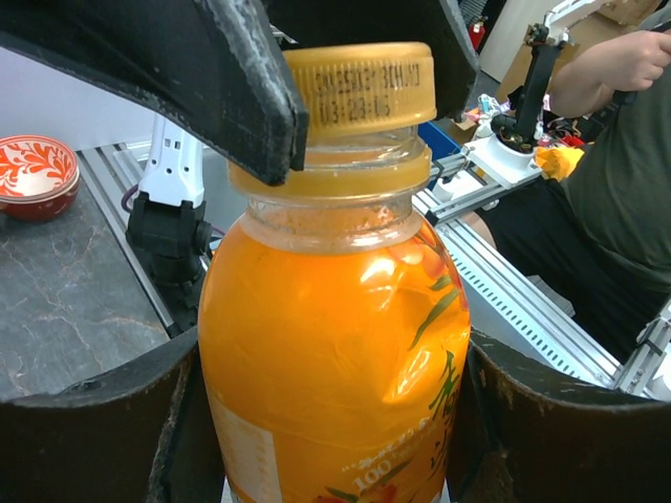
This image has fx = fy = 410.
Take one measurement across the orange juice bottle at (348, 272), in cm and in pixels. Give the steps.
Physical span ~ 5.2 cm
Endpoints: (208, 272), (455, 272)
Span in the image = 455 - 208 = 247 px
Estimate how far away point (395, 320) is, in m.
0.07
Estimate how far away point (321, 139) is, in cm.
6.5
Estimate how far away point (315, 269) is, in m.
0.07
